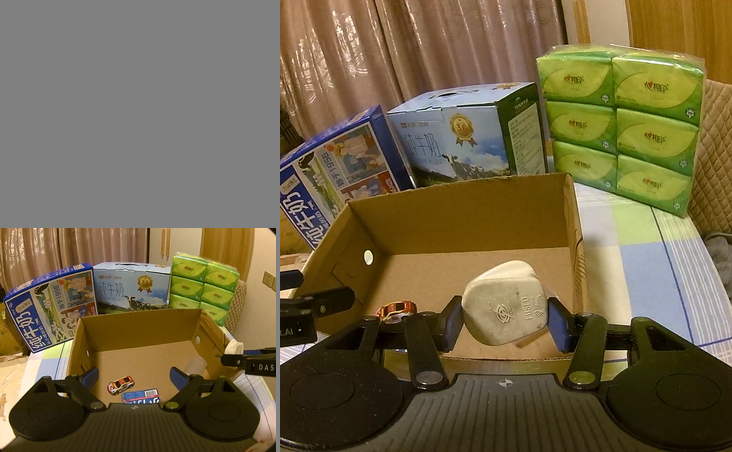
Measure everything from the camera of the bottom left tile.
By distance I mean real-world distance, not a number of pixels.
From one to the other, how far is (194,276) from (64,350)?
52.3 centimetres

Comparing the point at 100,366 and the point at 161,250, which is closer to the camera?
the point at 100,366

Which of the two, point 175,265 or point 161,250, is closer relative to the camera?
point 175,265

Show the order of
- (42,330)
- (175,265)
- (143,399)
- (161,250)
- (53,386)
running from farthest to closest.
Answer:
(161,250) > (175,265) > (42,330) > (143,399) > (53,386)

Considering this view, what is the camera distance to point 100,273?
374 mm

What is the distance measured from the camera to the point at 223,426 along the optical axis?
0.123 feet

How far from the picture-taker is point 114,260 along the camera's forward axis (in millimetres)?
1047

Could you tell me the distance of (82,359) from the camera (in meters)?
0.253

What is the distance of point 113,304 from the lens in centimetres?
44.4

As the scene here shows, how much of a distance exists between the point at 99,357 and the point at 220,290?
481 millimetres

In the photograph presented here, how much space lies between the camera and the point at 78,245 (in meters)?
0.878

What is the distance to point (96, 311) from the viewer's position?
0.394m

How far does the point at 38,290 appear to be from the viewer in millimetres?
249

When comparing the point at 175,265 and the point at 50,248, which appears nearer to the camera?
the point at 175,265

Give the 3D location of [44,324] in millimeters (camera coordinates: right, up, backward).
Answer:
(-275, 42, -319)

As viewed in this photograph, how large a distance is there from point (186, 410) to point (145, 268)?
38.5 centimetres

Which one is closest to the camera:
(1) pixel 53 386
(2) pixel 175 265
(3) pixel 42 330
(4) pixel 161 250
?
(1) pixel 53 386

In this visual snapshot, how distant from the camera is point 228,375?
23.4cm

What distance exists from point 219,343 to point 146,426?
0.975 ft

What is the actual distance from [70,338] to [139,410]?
0.419 m

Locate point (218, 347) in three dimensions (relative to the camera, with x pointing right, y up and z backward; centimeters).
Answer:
(20.6, -2.4, -27.4)

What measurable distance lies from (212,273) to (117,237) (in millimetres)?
976

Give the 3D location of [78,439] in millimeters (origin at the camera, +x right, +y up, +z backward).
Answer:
(-23, -40, -35)
